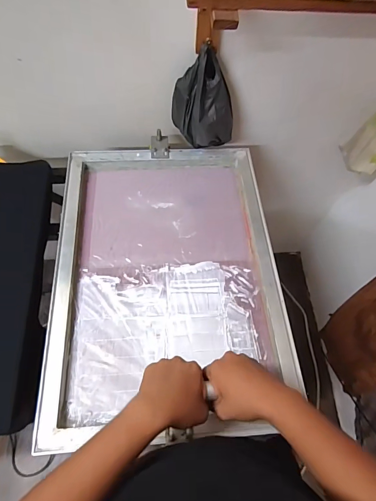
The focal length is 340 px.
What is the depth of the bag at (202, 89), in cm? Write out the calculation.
Endpoints: (204, 43), (219, 145)
True span ≈ 25.0 cm
Span in the image = sqrt((219 - 204)^2 + (145 - 43)^2) = 103 px
Distance from the camera = focal length * true span / span in the image = 340 * 25.0 / 103 = 82.5 cm
